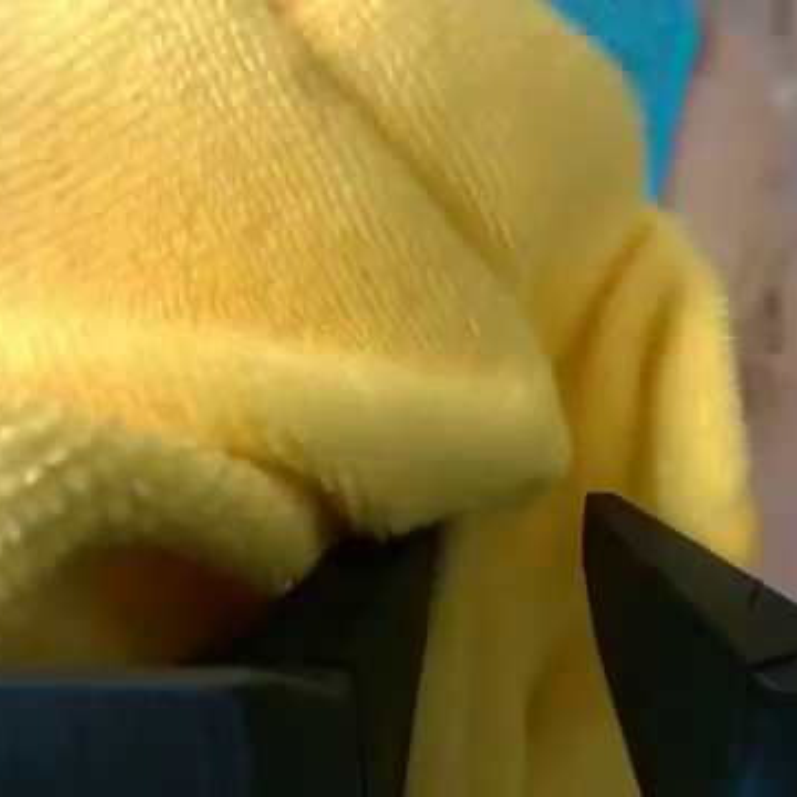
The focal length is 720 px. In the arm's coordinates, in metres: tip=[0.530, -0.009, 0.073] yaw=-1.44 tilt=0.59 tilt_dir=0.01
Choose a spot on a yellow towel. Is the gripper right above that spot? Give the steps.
Yellow towel: pixel (220, 284)
Going straight down, the gripper lands at: (517, 531)
Offset right in the image ≈ -0.039 m
Offset up in the image ≈ 0.025 m
Image right, in the arm's axes = (cos(yaw), sin(yaw)) = (cos(-1.44), sin(-1.44)) = (0.130, -0.991)
Image up, in the arm's axes = (-sin(yaw), cos(yaw)) = (0.991, 0.130)
Move = offset right × image right + offset up × image up = -0.039 × (0.130, -0.991) + 0.025 × (0.991, 0.130) = (0.020, 0.042) m
Goal = tip + move = (0.530, -0.009) + (0.020, 0.042) = (0.550, 0.033) m
Distance to move = √(0.020² + 0.042²) = 0.047 m
Lined up (within 0.02 m)? 0.047 ≥ 0.02, so no
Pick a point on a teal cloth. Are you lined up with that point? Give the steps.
Teal cloth: pixel (645, 32)
Going straight down, the gripper lands at: (517, 531)
Offset right in the image ≈ 0.050 m
Offset up in the image ≈ 0.145 m
Image right, in the arm's axes = (cos(yaw), sin(yaw)) = (cos(-1.44), sin(-1.44)) = (0.130, -0.991)
Image up, in the arm's axes = (-sin(yaw), cos(yaw)) = (0.991, 0.130)
Move = offset right × image right + offset up × image up = 0.050 × (0.130, -0.991) + 0.145 × (0.991, 0.130) = (0.150, -0.031) m
Goal = tip + move = (0.530, -0.009) + (0.150, -0.031) = (0.680, -0.040) m
Distance to move = √(0.150² + (-0.031)²) = 0.153 m
Lined up (within 0.02 m)? 0.153 ≥ 0.02, so no
